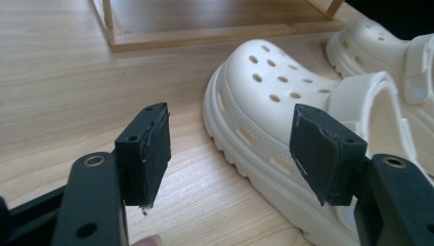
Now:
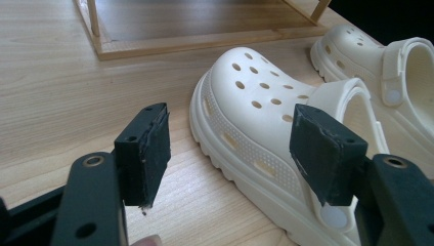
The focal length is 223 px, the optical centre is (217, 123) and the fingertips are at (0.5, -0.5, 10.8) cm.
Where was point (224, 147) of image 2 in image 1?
[239, 141]
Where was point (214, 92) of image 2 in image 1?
[230, 85]
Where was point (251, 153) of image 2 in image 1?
[268, 148]
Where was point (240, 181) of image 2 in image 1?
[255, 178]
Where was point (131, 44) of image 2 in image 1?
[144, 36]
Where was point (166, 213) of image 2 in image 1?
[179, 208]
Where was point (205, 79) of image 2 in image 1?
[219, 72]
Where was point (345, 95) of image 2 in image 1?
[372, 89]
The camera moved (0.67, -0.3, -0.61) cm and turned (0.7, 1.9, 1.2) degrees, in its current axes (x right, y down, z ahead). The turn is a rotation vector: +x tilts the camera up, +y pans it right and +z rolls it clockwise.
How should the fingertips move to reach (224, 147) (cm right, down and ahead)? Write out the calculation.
Match in image 1: (239, 141)
Lens distortion: small
Without the rotation = (239, 141) rotated by (-0.7, -1.9, -1.2) degrees = (232, 143)
Disparity in x = 232 - 224 = 8 px, too small to triangulate
Depth by eye ≈ 19.0 cm
Right of the camera = (x - centre x) * depth / focal length = (224 - 217) * 19.0 / 223 = 0.6 cm
Down from the camera = (y - centre y) * depth / focal length = (147 - 123) * 19.0 / 223 = 2.0 cm
Offset = (right, down, depth) - fingertips = (0.6, 2.0, 19.0) - (0.5, -0.5, 10.8) = (0.1, 2.5, 8.2) cm
Would the fingertips close on that exact spot? no
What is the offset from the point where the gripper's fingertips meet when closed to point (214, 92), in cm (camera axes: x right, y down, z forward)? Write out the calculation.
Match in image 1: (230, 85)
Lens distortion: small
Without the rotation = (230, 85) rotated by (-0.7, -1.9, -1.2) degrees = (222, 88)
Disparity in x = 222 - 214 = 8 px, too small to triangulate
Depth by eye ≈ 19.8 cm
Right of the camera = (x - centre x) * depth / focal length = (214 - 217) * 19.8 / 223 = -0.3 cm
Down from the camera = (y - centre y) * depth / focal length = (92 - 123) * 19.8 / 223 = -2.8 cm
Offset = (right, down, depth) - fingertips = (-0.3, -2.8, 19.8) - (0.5, -0.5, 10.8) = (-0.8, -2.3, 9.0) cm
Would the fingertips close on that exact spot? no
